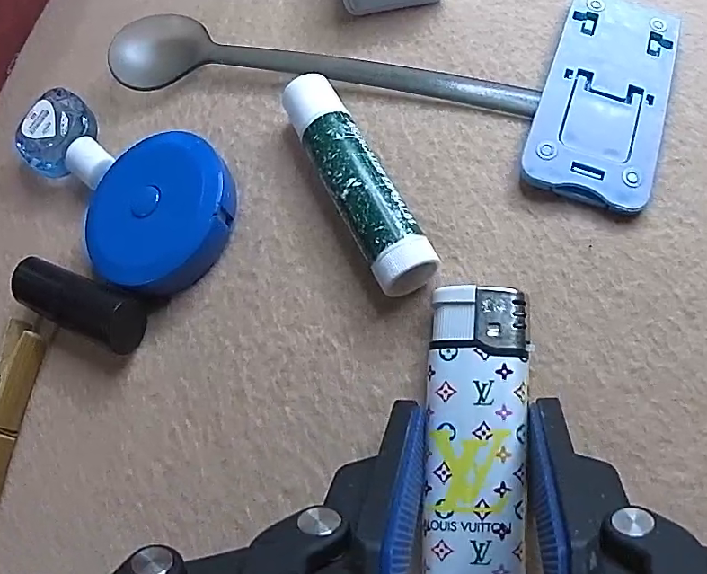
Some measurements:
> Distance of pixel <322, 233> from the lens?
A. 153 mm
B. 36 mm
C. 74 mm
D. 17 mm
A
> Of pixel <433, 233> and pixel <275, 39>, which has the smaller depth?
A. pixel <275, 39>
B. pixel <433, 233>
B
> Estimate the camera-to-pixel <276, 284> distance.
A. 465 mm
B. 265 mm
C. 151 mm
C
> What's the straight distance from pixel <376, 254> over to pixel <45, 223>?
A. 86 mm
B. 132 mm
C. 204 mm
B
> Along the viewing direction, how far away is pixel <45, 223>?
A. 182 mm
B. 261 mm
A
